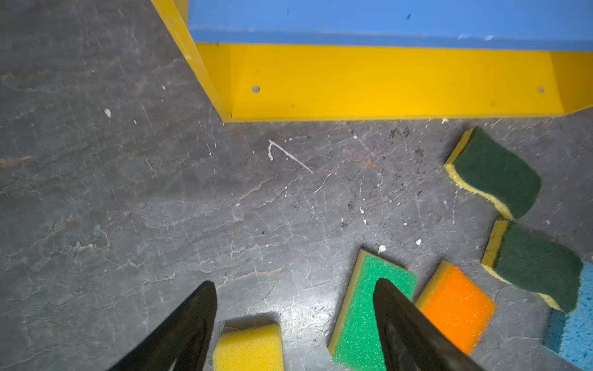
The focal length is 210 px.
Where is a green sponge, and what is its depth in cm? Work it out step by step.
Pixel: (485, 169)
Opposite edges: (479, 194), (511, 152)
Size in pixels = √((511 − 479)² + (194 − 152)²) = 53 px
True size ≈ 6.9 cm
Distance from the camera = focal length × true size / size in pixels = 210 × 6.9 / 53 = 27.3 cm
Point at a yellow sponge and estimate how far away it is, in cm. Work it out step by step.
Pixel: (248, 349)
Opposite edges: (215, 347), (281, 347)
Size in pixels = 281 − 215 = 66 px
True size ≈ 6.7 cm
Distance from the camera = focal length × true size / size in pixels = 210 × 6.7 / 66 = 21.3 cm
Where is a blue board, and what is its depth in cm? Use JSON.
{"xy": [517, 25], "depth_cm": 15.6}
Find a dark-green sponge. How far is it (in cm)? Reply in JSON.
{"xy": [528, 262], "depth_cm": 26.0}
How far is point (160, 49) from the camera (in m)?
0.276
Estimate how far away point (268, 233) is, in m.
0.256
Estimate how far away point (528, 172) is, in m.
0.278
